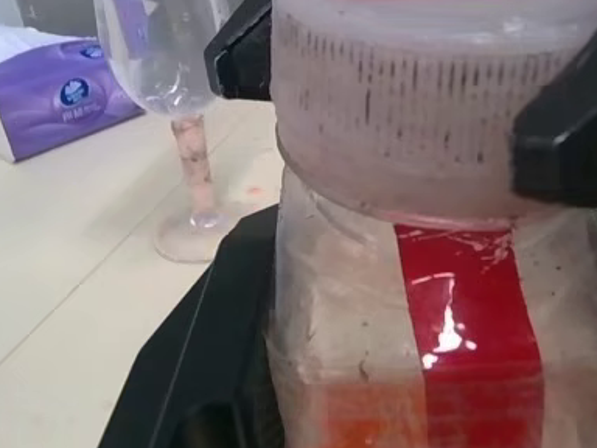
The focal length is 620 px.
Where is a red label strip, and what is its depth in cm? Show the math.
Location: (482, 371)
Edges: (425, 384), (541, 369)
Apparent size = √((541 - 425)² + (384 - 369)²) = 117 px
Actual size ≈ 1.1 cm
Depth = focal length × actual size / apparent size = 620 × 1.1 / 117 = 5.8 cm
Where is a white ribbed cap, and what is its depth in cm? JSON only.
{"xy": [400, 86], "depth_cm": 5.5}
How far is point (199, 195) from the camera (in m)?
0.365
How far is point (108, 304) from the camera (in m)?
0.323
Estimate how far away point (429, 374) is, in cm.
5.7
